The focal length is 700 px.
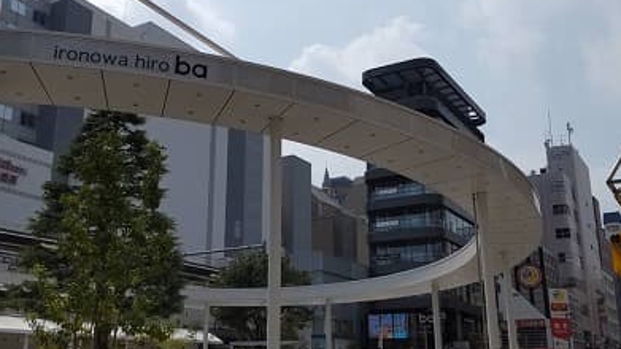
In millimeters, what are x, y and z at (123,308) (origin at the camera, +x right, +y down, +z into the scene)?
(-2231, 1596, 8314)

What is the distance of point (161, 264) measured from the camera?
30.2 ft

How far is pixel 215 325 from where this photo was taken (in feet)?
195

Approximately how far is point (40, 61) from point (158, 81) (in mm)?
1874

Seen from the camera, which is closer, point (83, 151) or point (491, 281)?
point (83, 151)

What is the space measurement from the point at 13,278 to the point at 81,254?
25.0 meters

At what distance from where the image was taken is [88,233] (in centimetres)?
860

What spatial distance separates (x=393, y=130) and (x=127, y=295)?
6.55 meters

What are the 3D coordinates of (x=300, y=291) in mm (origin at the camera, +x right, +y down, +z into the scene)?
(-541, 6536, 39310)

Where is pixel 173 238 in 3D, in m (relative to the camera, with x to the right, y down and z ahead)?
(-1.76, 0.83, 9.00)

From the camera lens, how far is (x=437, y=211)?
234ft

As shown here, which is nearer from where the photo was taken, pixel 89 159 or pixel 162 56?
pixel 89 159

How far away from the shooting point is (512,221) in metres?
19.3

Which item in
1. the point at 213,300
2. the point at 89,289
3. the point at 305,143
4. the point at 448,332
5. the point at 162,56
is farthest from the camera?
the point at 448,332

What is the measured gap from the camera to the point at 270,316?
12507 mm

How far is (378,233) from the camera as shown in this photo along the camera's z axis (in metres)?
73.4

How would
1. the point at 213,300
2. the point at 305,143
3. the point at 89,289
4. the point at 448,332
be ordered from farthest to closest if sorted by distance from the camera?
1. the point at 448,332
2. the point at 213,300
3. the point at 305,143
4. the point at 89,289

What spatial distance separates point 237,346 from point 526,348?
30.0m

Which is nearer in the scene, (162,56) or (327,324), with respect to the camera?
(162,56)

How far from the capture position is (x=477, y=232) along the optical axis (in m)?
17.5

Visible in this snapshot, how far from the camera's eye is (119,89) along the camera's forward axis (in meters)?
12.1

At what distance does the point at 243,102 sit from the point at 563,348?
23755mm

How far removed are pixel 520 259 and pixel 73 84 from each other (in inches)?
664
